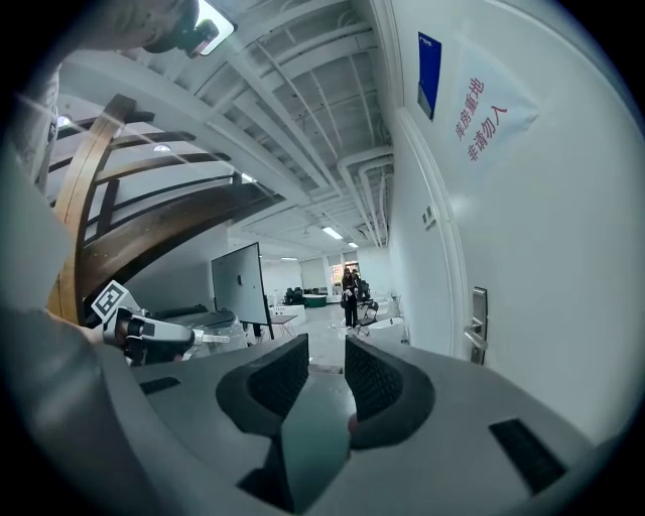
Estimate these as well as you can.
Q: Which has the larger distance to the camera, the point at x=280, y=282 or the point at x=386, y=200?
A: I think the point at x=280, y=282.
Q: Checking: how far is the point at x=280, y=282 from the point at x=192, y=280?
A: ~3.61 m
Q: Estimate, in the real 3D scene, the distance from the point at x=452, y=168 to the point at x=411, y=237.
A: They're about 1.04 m apart.
